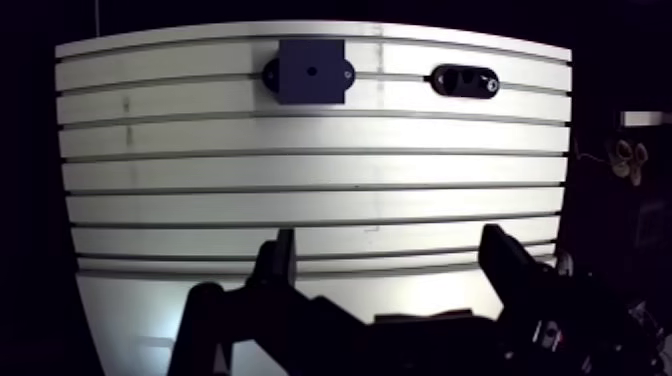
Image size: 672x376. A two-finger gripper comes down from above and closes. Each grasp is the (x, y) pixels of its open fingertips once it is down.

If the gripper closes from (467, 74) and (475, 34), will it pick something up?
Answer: No

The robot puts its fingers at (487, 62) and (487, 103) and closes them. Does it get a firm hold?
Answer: Yes

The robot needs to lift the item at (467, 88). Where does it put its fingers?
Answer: [[475, 61], [476, 101]]

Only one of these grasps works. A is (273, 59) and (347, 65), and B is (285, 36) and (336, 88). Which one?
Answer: A

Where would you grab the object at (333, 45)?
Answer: [[273, 74], [348, 73]]

